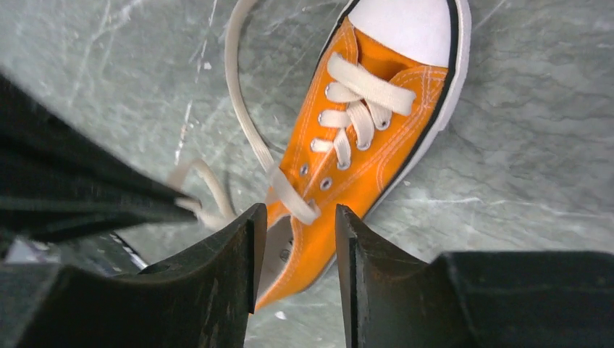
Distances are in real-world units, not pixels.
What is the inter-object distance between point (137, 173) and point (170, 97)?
0.592 feet

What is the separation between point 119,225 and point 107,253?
0.308 metres

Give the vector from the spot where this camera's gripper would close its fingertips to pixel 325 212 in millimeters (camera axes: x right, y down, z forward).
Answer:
(14, 6, 51)

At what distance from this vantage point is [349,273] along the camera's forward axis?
91 mm

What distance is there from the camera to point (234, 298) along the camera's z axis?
0.296 feet

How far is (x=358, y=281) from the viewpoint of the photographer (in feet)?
0.250

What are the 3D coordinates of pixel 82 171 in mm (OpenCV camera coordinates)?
(-105, 0, 142)

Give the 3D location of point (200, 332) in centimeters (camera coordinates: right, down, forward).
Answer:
(-2.3, 3.3, 6.5)

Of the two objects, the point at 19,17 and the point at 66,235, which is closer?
the point at 66,235

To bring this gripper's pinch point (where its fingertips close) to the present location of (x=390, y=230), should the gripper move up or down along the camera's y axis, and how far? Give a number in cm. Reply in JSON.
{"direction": "down", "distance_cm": 2.5}

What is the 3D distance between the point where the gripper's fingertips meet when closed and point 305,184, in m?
0.044

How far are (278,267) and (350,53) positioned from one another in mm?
148

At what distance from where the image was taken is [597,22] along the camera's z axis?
16.3 centimetres

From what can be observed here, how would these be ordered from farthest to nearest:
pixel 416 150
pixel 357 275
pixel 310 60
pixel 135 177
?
pixel 310 60, pixel 416 150, pixel 135 177, pixel 357 275

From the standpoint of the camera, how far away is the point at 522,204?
19.5cm

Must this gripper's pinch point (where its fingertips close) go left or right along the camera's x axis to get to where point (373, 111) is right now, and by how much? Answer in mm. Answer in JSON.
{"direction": "right", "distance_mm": 40}

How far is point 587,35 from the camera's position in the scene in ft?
0.544

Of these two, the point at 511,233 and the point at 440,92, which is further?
the point at 511,233

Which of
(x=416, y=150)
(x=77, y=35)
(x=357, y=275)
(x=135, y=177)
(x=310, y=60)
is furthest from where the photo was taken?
(x=77, y=35)

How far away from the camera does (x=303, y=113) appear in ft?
0.670

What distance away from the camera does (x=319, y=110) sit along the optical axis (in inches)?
7.75

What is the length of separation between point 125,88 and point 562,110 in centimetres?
38.9

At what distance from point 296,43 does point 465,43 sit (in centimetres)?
12.4

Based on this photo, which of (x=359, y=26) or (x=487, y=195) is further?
(x=487, y=195)

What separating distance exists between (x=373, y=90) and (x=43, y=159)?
0.501 feet

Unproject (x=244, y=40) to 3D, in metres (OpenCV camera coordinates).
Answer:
(-0.057, -0.110, 0.262)

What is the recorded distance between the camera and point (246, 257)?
4.22 inches
